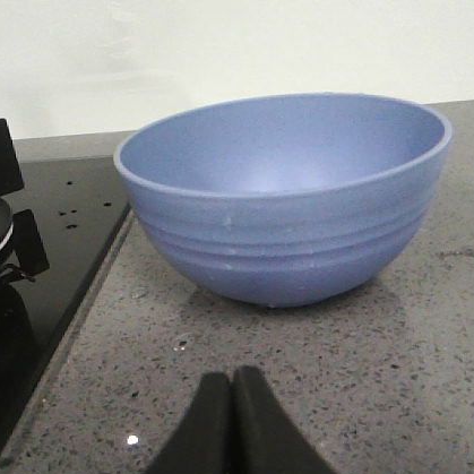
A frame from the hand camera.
Relative to the claw's center line in the wrist camera, how far up or down is the blue bowl seen at (281, 197)? Measure in metres. Answer: up 0.024 meters
what's the side-to-side gap from the fingers to the blue bowl seen at (281, 197)
Measure in metres. Answer: right 0.016 meters
How far is the blue bowl seen at (281, 197) in front of your fingers, counting only the gripper's forward direction? Measure in metres. Answer: 0.086 meters
